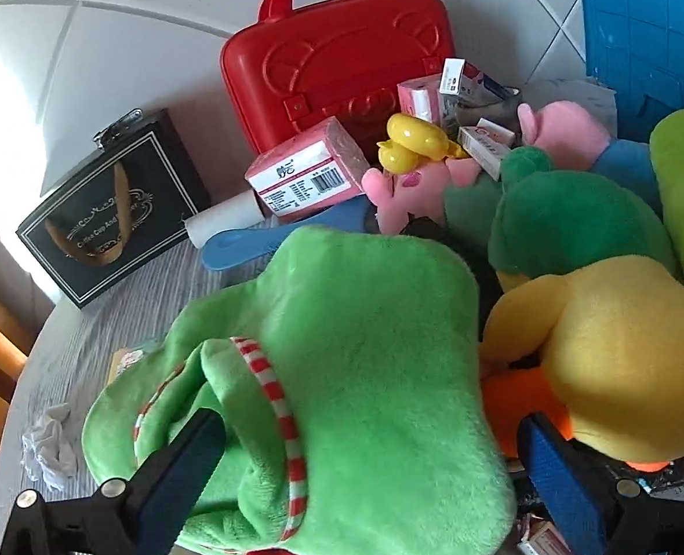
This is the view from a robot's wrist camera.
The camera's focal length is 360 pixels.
Operator: What's the as-the-crow-flies distance from the red toy suitcase at (x=340, y=70) to the yellow toy at (x=410, y=142) in metres? No need to be exact.
Robot: 0.18 m
Operator: From the camera, how far is the red toy suitcase at (x=340, y=70) in metres? No need to be exact.
Robot: 0.37 m
Operator: From this vantage point, how far off is the blue brush at (x=265, y=241) in metres? No need to be exact.
Robot: 0.36 m
Operator: Guess how far the yellow toy at (x=410, y=142) is from the lens. Report lengths in metres. No need to be exact.
Robot: 0.27 m
Operator: the camera and the point at (x=345, y=418) less than 0.06 m apart? Yes or no?
Robot: No
Operator: Compute the depth of the black gift box at (x=114, y=215) in camera coordinates. Report lengths in metres. No need to be exact.
Robot: 0.42 m
Operator: How far off is the blue brush at (x=265, y=241) from the black gift box at (x=114, y=215) in metres? No need to be exact.
Robot: 0.25 m
